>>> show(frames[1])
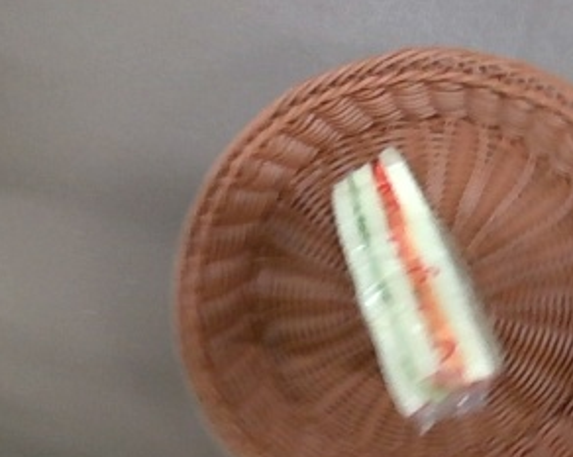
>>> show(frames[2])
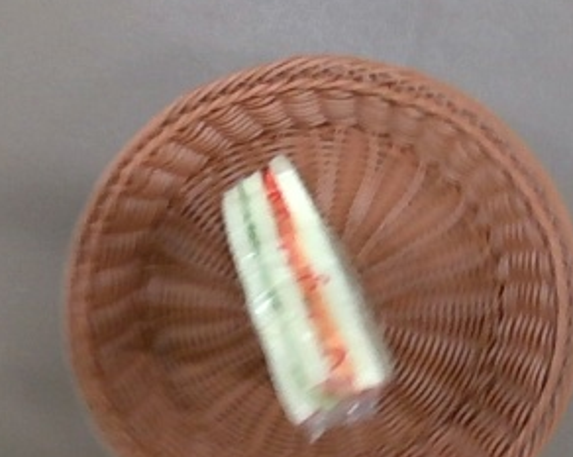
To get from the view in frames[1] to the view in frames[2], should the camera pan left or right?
right
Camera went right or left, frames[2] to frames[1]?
left
